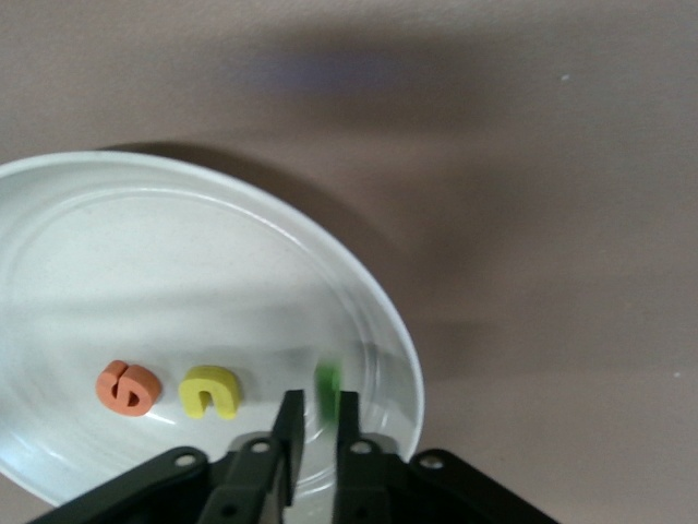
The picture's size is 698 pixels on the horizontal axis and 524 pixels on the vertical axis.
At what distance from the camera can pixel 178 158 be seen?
0.475 feet

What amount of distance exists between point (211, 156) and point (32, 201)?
0.06 m

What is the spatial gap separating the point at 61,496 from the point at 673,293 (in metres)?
0.28

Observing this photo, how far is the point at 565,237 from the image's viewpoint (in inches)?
5.83

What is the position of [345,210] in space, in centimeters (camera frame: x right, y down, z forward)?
(-0.2, -1.9, 14.9)

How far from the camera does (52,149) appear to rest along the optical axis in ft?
0.48

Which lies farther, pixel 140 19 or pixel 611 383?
pixel 611 383

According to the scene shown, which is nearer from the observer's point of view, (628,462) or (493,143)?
(493,143)

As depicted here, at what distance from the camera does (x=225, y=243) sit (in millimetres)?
155

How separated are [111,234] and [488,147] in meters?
0.14

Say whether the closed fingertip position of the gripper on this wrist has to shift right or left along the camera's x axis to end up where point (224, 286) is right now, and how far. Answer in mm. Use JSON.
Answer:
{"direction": "left", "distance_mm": 39}

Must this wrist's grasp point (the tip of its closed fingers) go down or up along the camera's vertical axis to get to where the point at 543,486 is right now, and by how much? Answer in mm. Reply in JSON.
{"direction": "down", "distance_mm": 52}

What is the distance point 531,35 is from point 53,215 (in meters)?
0.17

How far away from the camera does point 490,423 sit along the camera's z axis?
192 mm

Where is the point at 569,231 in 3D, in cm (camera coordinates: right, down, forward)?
(7.6, -1.1, 14.7)

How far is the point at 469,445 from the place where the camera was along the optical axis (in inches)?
7.86

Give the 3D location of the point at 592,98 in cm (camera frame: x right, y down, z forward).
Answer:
(7.3, -5.0, 12.7)

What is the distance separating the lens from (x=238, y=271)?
160 mm

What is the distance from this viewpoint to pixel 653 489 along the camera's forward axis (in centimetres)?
20.4

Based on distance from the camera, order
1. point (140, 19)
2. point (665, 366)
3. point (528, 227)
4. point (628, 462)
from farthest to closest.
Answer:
point (628, 462) > point (665, 366) > point (528, 227) > point (140, 19)

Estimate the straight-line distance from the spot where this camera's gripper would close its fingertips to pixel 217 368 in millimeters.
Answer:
53

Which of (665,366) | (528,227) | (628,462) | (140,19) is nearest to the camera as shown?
(140,19)

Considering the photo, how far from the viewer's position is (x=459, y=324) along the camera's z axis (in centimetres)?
16.8

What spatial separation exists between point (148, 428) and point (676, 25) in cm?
25.5

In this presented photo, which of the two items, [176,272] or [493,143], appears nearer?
[493,143]

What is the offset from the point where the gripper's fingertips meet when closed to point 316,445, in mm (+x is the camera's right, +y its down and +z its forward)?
(-3, 15, 8)

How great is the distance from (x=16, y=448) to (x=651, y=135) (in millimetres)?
283
